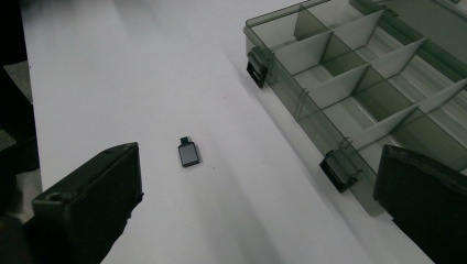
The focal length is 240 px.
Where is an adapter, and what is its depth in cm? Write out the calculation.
Pixel: (188, 152)
Endpoints: (178, 153), (197, 149)
Size in pixels = √((197 - 178)² + (153 - 149)²) = 19 px
Real size ≈ 1.6 cm
Depth = focal length × real size / size in pixels = 240 × 1.6 / 19 = 20.2 cm
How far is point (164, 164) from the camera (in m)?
0.202
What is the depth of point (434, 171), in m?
0.064
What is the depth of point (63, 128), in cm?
22.6
